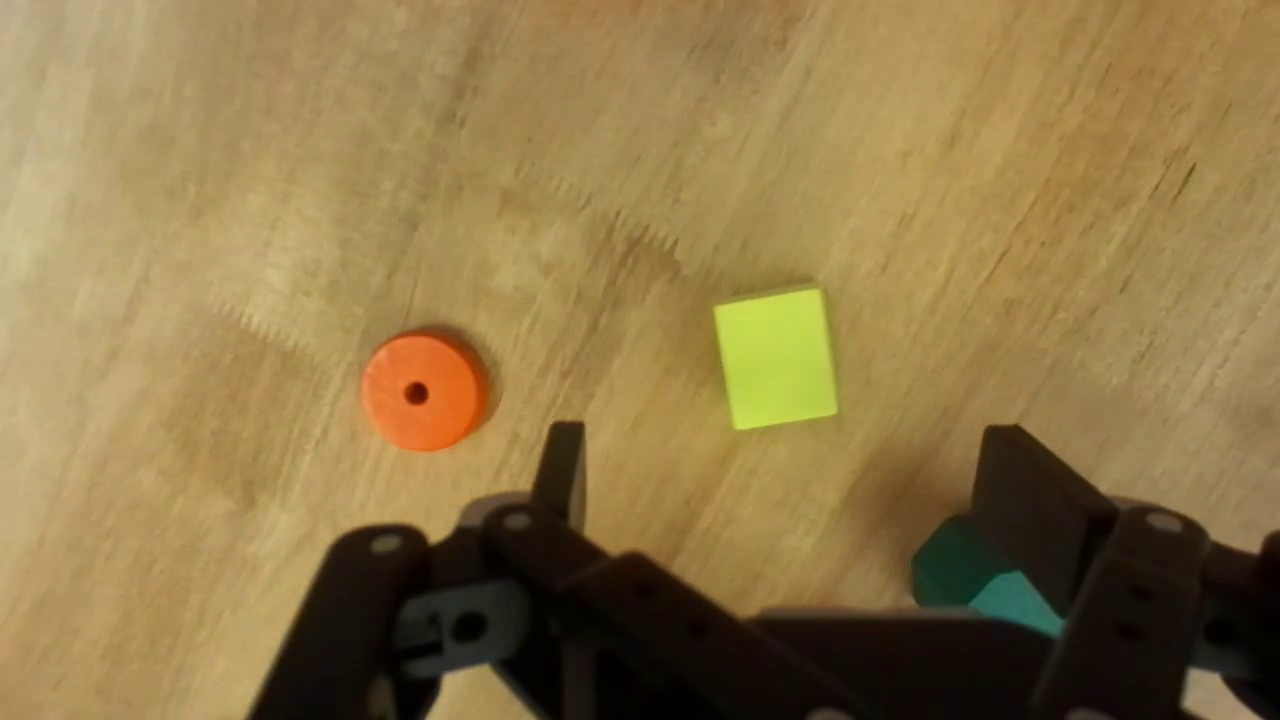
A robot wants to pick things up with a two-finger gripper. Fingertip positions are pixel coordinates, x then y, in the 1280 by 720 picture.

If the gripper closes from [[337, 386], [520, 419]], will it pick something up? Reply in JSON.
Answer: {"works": true}

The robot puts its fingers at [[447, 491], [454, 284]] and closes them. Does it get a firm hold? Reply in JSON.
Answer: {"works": true}

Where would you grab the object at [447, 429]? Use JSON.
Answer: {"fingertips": [[382, 304], [475, 470]]}

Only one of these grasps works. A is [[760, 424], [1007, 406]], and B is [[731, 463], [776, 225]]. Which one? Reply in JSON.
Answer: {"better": "B", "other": "finger_hits_object"}

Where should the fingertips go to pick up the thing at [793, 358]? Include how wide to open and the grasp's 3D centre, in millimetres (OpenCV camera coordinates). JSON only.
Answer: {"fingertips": [[680, 362], [857, 334]], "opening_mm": 51, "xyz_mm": [36, -4, 213]}

